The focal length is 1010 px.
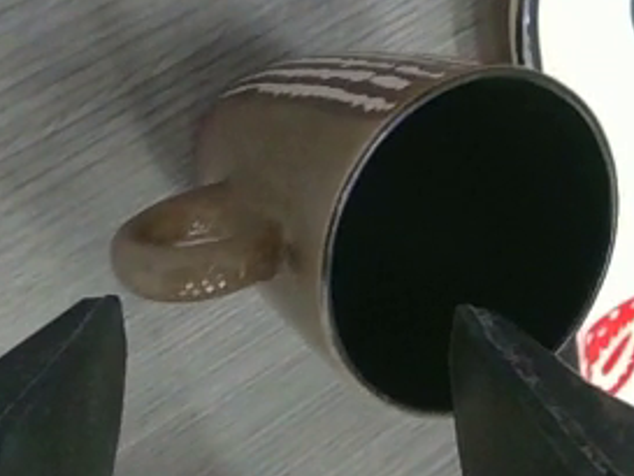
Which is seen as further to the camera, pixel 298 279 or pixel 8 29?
pixel 8 29

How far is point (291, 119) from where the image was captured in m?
0.193

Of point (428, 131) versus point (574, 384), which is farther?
point (428, 131)

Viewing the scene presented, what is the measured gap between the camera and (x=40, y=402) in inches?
3.97

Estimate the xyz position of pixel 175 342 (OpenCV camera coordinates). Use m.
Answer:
(-0.036, 0.027, 0.258)

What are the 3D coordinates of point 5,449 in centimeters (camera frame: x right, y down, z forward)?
(-2.7, 1.9, 8.9)

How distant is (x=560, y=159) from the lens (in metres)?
0.198

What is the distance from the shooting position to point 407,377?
0.628 ft

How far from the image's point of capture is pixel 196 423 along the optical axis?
268 mm

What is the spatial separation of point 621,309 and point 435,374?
6.05 inches

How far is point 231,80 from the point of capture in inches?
9.62

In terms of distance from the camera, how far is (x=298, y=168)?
0.180 meters

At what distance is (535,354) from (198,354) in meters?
0.155

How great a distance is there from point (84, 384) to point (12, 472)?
0.090ft

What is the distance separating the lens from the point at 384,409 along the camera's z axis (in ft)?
0.977

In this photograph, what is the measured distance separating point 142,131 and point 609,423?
16.3 cm

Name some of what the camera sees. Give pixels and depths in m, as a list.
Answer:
- brown mug [456, 233]: 0.221 m

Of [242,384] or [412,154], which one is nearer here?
[412,154]
